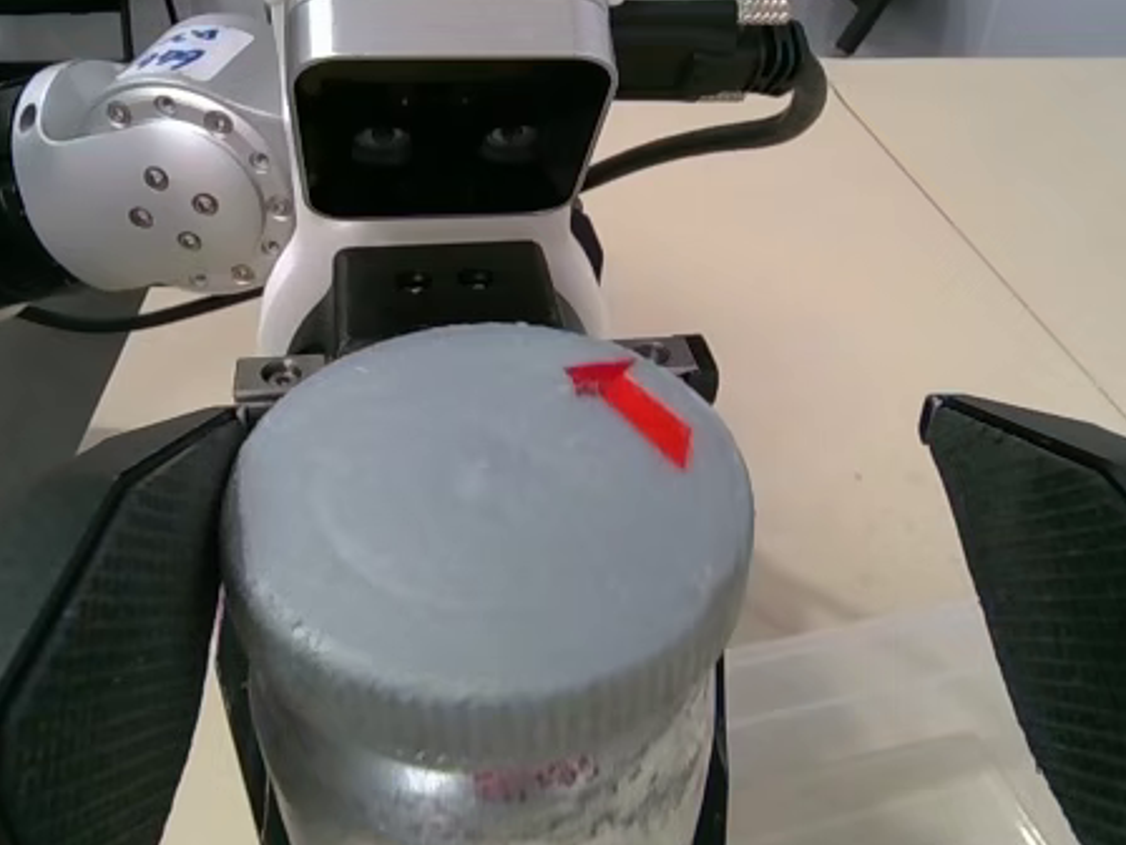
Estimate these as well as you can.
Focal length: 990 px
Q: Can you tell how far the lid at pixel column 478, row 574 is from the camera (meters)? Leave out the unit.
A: 0.078
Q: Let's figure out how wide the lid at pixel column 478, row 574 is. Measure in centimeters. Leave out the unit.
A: 4.5
